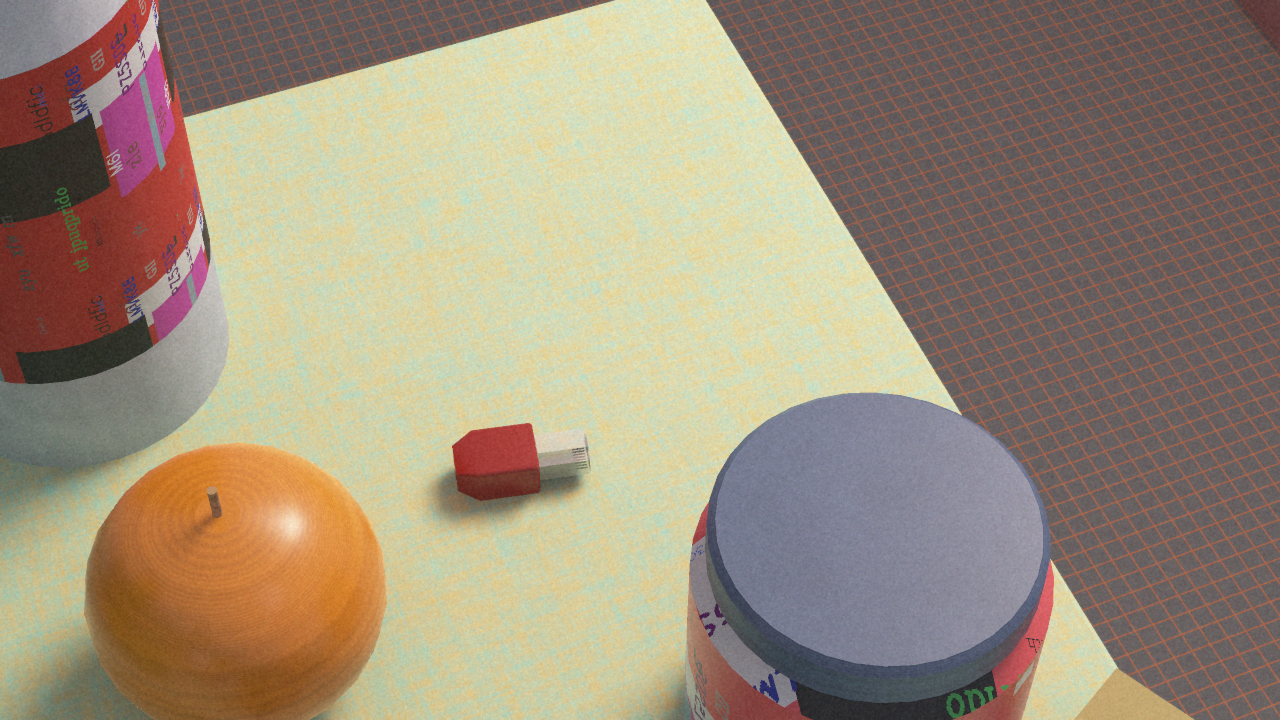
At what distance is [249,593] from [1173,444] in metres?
1.347

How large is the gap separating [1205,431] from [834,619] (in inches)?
53.20

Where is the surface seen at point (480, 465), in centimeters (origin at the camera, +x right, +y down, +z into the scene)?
(-4.5, 3.0, 63.5)

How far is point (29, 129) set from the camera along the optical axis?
0.546m

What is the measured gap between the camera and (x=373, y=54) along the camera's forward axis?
6.748ft

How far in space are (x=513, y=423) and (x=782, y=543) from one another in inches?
6.28

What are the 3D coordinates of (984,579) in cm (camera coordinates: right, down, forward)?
(8.0, 5.1, 51.5)

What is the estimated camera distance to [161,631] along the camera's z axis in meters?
0.546

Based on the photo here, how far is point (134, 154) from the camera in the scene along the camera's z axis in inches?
22.72

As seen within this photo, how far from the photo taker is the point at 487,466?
635 mm

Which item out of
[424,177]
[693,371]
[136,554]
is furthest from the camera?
[424,177]

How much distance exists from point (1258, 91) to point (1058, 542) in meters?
0.550

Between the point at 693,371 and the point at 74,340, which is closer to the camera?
the point at 74,340

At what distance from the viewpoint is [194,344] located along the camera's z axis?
25.43 inches

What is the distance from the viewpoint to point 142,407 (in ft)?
2.105

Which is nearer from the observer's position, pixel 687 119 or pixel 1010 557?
pixel 1010 557

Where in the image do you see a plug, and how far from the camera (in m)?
[516,460], 0.637 m

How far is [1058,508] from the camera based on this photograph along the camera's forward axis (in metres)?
1.747
